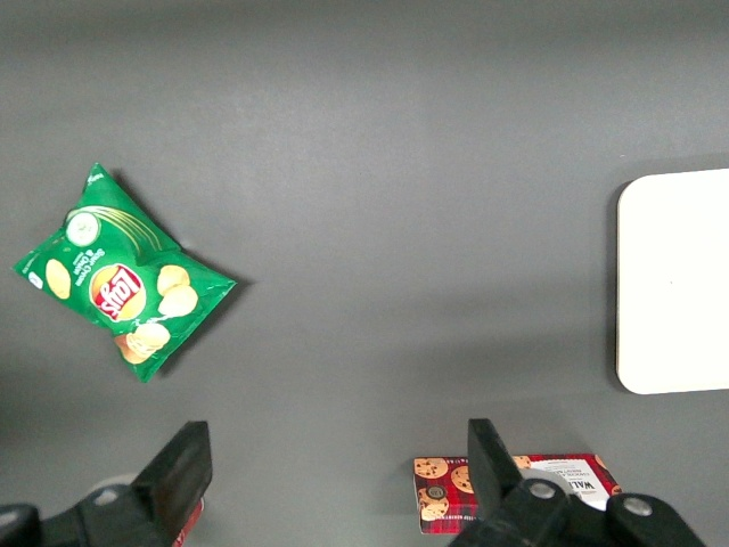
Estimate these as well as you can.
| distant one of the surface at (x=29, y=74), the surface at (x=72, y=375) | surface at (x=72, y=375) |
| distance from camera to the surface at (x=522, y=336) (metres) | 0.530 |
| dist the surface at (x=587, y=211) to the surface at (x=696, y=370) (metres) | 0.241 |
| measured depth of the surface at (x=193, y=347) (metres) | 0.541 |
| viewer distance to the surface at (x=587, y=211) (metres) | 0.496 |
